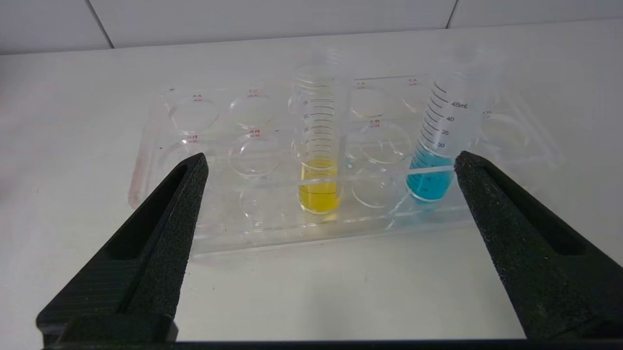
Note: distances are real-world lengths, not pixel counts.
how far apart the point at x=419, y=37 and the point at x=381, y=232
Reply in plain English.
Straight-line distance, the point at x=419, y=37 to the point at x=381, y=232: 10.5 in.
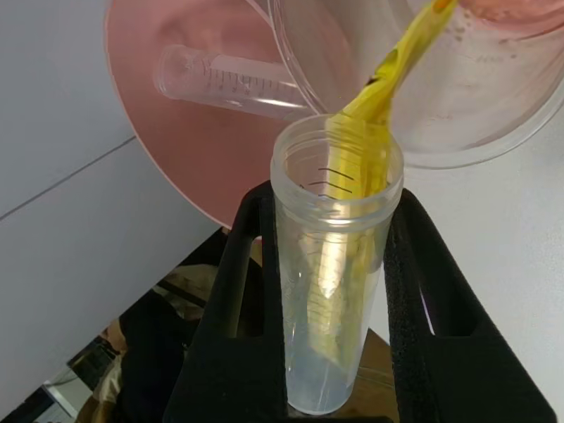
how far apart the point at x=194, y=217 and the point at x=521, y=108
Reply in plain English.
Straight-line distance, the point at x=194, y=217 to the point at x=521, y=108: 22.2 in.
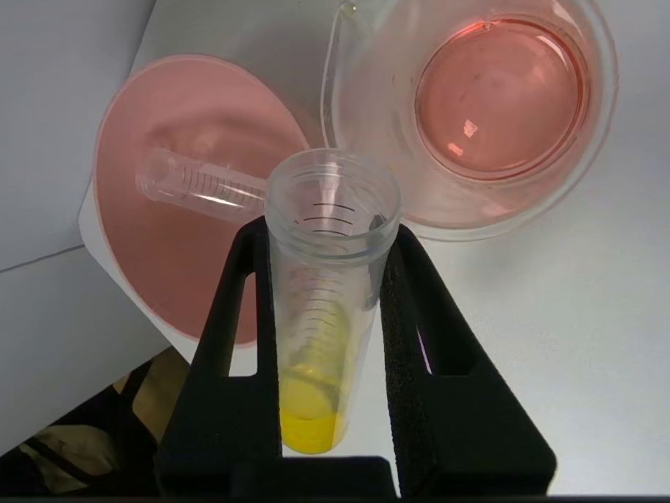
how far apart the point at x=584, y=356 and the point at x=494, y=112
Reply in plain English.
Straight-line distance, the point at x=584, y=356 to the point at x=494, y=112: 5.2 in.
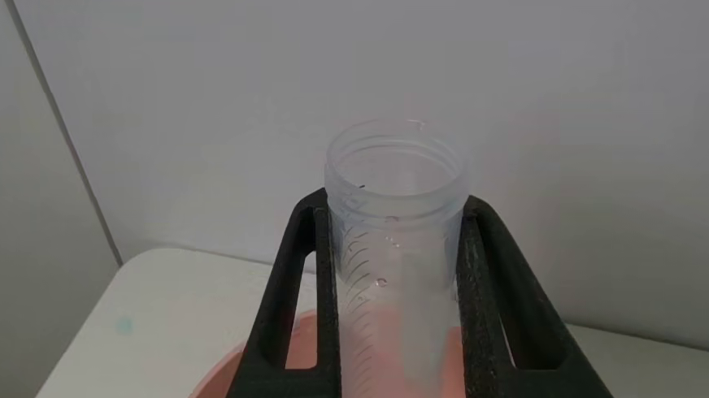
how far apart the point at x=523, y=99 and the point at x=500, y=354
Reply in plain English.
Straight-line distance, the point at x=523, y=99 to the point at x=500, y=354: 6.3 in.
